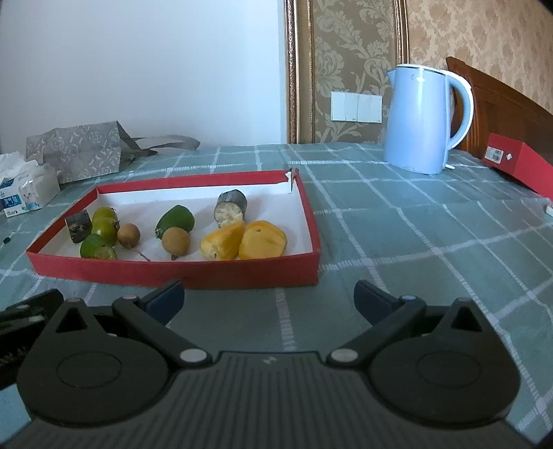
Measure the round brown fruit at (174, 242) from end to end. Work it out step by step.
Actual span ≈ 2.9 cm
Edges: (163, 248), (189, 235)
Apparent span = √((189 - 163)² + (248 - 235)²) = 29 px
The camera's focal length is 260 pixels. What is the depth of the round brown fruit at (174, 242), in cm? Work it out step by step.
Distance = focal length × actual span / apparent span = 260 × 2.9 / 29 = 26.0 cm
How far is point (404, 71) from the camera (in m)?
0.424
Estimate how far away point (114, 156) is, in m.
0.486
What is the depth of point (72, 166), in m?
0.457
